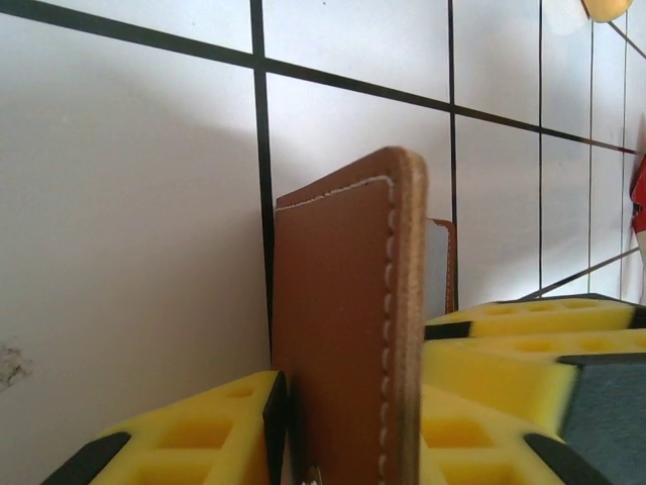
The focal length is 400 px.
How far does pixel (488, 419) lie from the point of view of this shot? Use inches. Reply in plain English.
=> 2.7 inches, roughly.
From the camera, how far is pixel (290, 249)? Use inches. Reply in plain English.
=> I'd estimate 3.8 inches.
Answer this for the image: pixel (28, 294) closer to the camera than pixel (521, 251)? Answer yes or no.
=> Yes.
